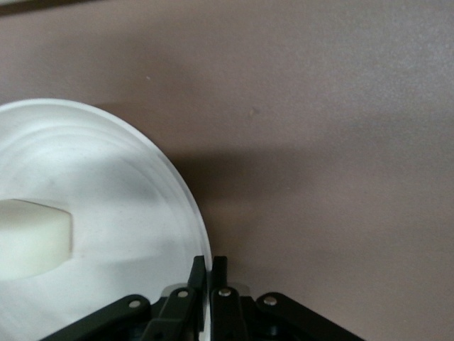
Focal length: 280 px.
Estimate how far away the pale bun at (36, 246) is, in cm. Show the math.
Actual size ~ 4.4 cm
Edges: (36, 203), (36, 275)
Size in pixels = 275 - 203 = 72 px
Distance from the camera = focal length * actual size / size in pixels = 280 * 4.4 / 72 = 17.1 cm
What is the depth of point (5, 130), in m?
0.153
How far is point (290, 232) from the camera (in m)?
0.155
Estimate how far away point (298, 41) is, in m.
0.136
